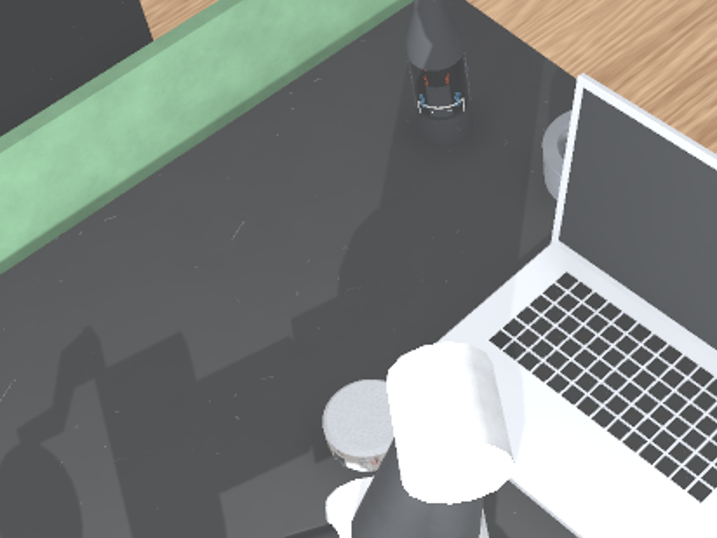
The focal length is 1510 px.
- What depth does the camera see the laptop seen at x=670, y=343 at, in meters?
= 1.4
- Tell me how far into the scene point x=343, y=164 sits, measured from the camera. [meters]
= 1.7
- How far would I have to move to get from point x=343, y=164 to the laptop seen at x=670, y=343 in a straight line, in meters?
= 0.4
